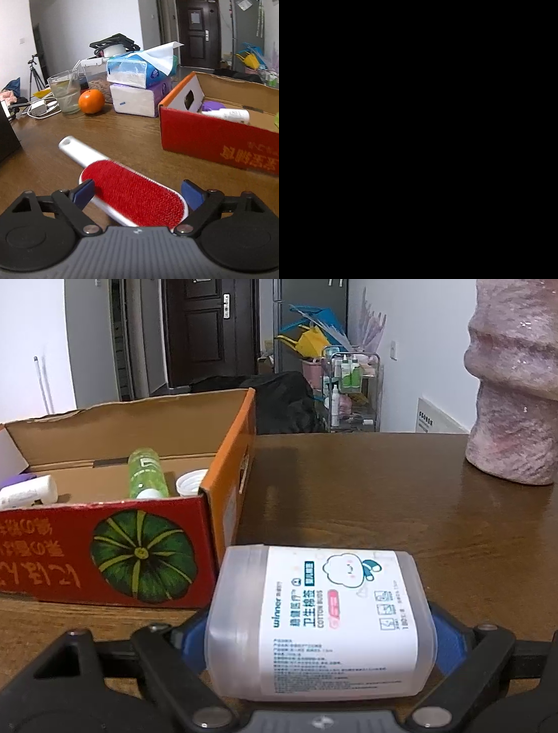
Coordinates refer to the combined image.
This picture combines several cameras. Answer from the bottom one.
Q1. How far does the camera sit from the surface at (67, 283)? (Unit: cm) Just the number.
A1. 195.0

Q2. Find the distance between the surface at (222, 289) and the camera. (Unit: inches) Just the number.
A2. 151.4

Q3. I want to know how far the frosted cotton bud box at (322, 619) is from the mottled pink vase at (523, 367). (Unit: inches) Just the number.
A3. 11.2

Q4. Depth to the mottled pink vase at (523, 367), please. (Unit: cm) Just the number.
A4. 25.4

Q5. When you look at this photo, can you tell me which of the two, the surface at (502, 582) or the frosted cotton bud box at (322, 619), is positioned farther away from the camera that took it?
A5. surface at (502, 582)

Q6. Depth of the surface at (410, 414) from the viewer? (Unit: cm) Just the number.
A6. 139.2

